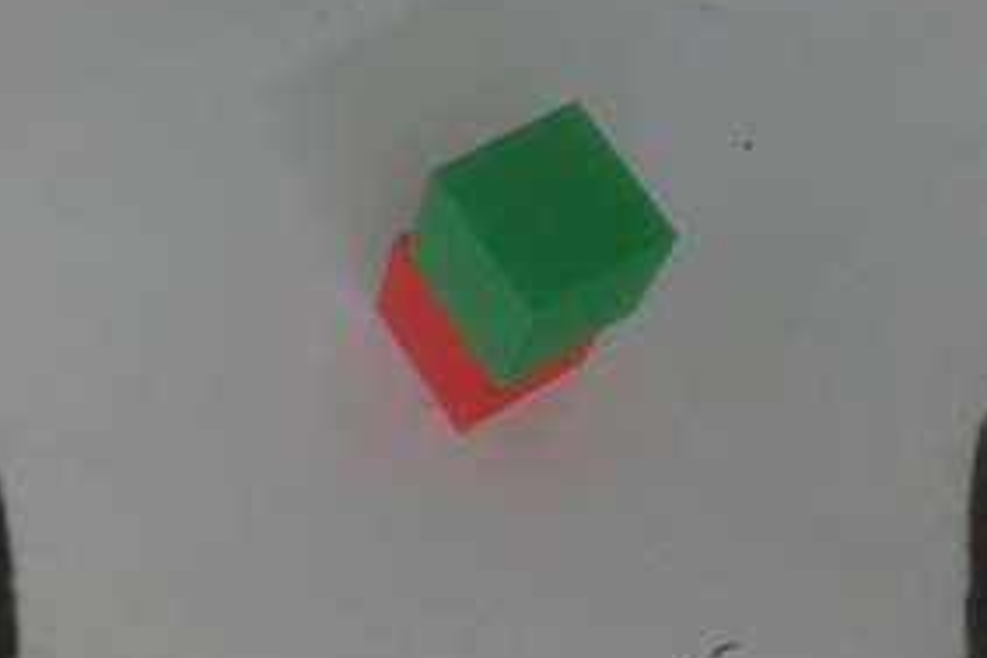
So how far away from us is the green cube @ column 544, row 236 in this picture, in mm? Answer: approx. 428 mm
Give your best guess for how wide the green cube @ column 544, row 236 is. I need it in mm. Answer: approx. 66 mm
